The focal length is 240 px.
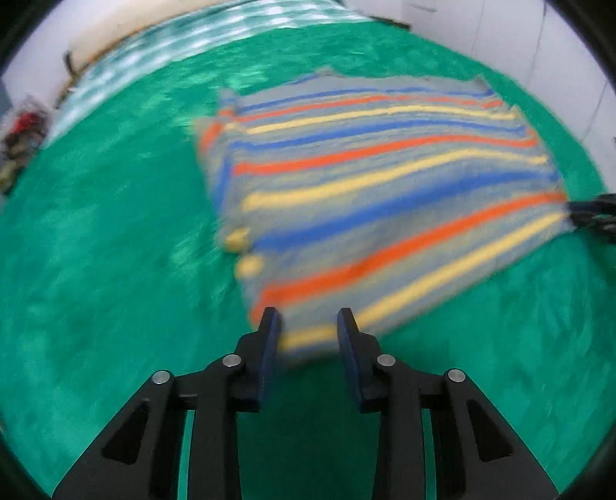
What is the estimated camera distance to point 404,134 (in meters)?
0.169

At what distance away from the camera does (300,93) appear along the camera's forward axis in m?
0.209

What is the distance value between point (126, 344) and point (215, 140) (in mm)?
173

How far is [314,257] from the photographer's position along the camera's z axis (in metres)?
0.125

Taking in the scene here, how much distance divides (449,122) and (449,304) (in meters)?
0.191

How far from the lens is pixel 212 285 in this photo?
0.414ft

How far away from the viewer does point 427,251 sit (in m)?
0.123

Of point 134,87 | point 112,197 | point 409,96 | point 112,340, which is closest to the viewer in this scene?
point 112,340

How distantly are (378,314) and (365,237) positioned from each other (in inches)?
1.71

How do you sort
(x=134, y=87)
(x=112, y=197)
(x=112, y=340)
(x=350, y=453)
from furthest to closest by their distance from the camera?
(x=134, y=87) → (x=112, y=197) → (x=112, y=340) → (x=350, y=453)

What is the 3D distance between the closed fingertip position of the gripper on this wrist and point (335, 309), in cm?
2.5

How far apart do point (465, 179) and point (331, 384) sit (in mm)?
167

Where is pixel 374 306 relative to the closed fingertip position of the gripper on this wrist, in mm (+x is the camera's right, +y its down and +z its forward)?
(36, -9, -18)

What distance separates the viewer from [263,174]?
6.08 inches

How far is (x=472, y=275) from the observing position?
11.4 cm

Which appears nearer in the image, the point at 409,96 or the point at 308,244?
the point at 308,244

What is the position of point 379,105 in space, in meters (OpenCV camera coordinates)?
(0.076, -0.148, 0.193)

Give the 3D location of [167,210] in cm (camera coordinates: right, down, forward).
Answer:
(-10.2, -3.3, 15.6)

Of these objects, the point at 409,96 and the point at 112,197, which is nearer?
the point at 112,197

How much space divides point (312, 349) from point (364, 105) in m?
0.216

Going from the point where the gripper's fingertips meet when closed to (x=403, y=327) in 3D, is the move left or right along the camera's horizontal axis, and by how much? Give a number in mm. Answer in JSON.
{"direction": "right", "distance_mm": 50}

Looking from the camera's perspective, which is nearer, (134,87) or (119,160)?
(119,160)

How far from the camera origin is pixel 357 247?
0.126m

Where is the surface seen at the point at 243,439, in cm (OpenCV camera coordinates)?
(-2.9, 9.1, 8.7)

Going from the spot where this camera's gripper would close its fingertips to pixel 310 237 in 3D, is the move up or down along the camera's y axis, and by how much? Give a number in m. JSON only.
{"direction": "up", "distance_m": 0.044}

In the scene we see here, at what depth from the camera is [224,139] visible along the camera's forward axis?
0.178 m

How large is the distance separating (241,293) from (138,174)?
17.6cm
